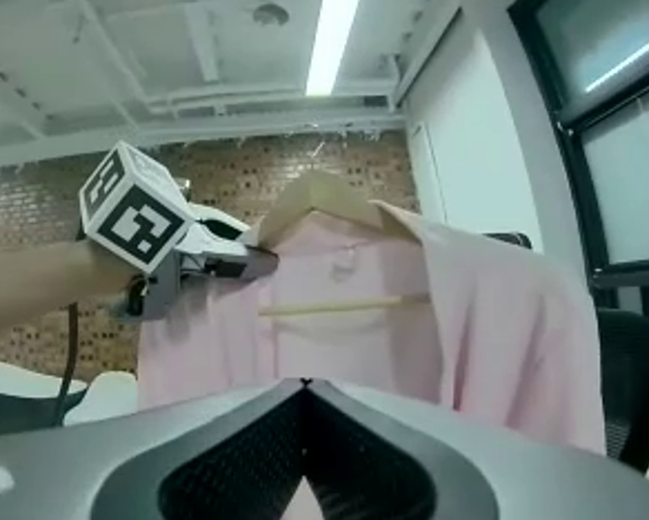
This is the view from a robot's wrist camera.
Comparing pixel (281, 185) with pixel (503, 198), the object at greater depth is pixel (281, 185).
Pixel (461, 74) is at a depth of 1.9 meters.
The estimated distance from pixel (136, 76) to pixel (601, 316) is 2.7 meters.
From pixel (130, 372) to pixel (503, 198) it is 2.9 meters.
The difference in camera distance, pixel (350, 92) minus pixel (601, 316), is 2.2 meters.
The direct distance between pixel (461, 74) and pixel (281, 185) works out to 1.6 meters.
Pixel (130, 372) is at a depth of 2.4 meters.
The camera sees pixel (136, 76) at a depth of 2.0 meters.
